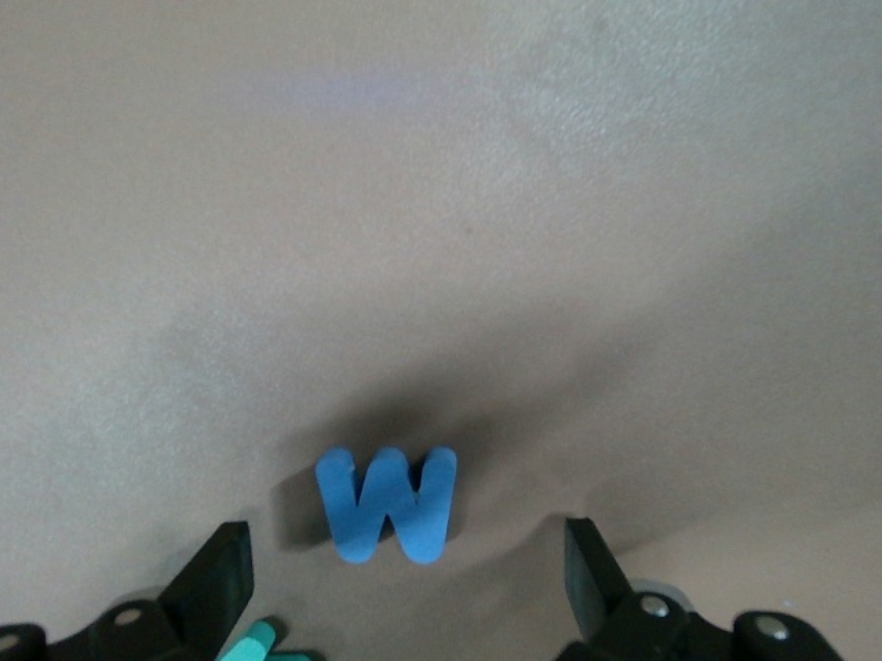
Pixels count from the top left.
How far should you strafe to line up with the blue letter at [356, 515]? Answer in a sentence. The arm's lateral step to align the jaws with the blue letter at [356, 515] is 13mm to the left.
